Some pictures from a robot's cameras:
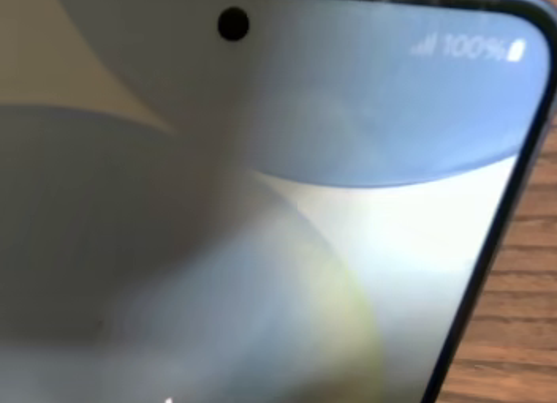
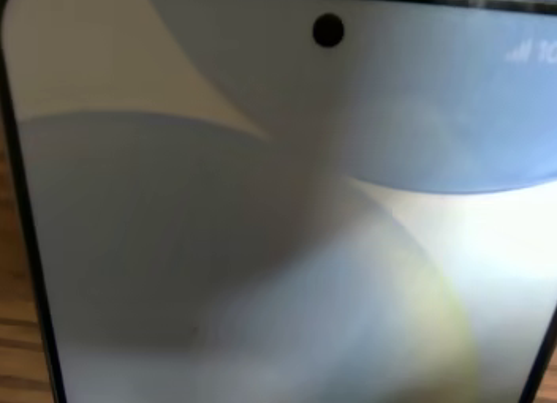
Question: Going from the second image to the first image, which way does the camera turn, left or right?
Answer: right

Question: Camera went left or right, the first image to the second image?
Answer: left

